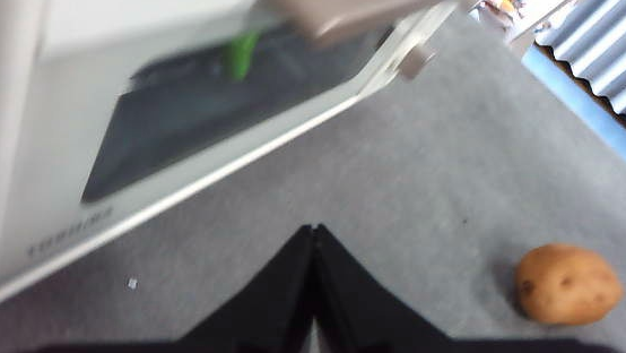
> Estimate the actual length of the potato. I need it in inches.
That's around 3.4 inches.
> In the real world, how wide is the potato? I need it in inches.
roughly 2.4 inches
